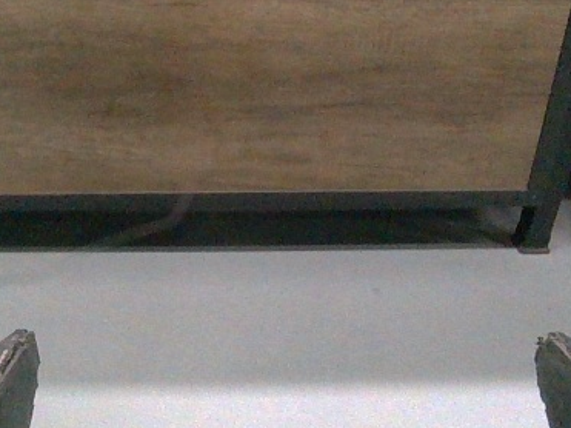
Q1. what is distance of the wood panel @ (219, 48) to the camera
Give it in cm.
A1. 83.5

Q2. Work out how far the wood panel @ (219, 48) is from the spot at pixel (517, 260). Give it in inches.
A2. 23.9

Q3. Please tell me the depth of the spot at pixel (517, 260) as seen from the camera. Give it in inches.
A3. 41.5

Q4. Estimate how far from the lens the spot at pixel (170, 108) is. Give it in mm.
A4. 873

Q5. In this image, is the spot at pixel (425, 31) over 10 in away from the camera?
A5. Yes.

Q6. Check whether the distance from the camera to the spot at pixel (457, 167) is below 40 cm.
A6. No.

